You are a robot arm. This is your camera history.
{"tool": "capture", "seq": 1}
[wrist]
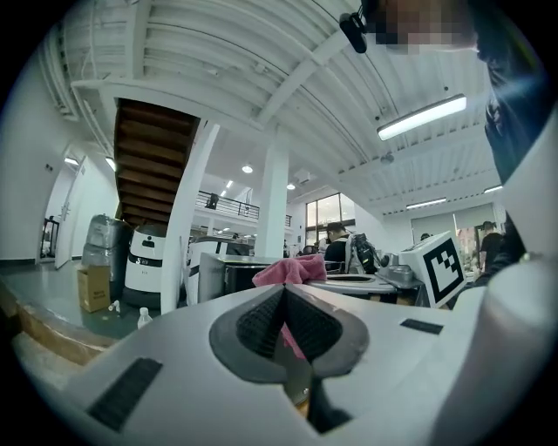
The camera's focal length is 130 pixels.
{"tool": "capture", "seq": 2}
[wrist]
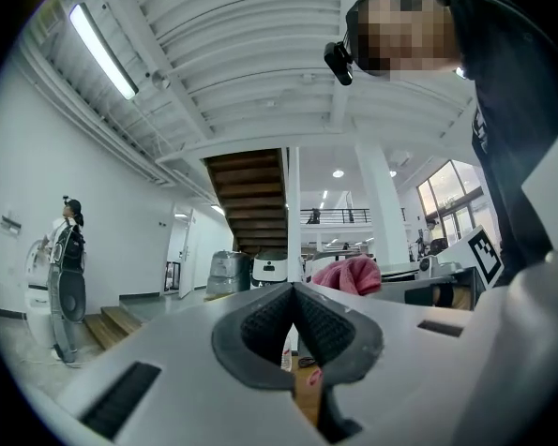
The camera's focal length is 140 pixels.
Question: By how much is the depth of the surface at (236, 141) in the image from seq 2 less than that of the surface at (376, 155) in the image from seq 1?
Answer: 0.26m

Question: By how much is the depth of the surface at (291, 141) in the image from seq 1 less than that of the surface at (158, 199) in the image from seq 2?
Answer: 0.73m

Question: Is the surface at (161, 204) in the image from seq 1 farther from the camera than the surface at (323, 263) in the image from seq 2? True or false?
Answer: True

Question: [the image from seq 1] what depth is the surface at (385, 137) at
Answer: 1.19m

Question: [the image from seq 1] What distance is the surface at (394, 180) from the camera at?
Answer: 2.47m

